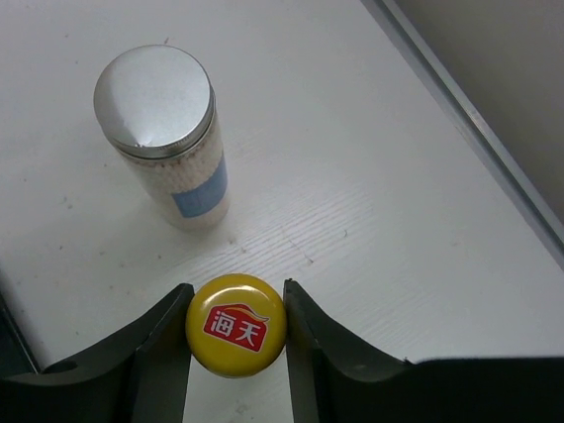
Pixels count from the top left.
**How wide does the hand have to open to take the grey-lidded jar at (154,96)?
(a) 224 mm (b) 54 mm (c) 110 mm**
(b) 54 mm

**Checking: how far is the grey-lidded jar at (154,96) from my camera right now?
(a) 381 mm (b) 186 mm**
(b) 186 mm

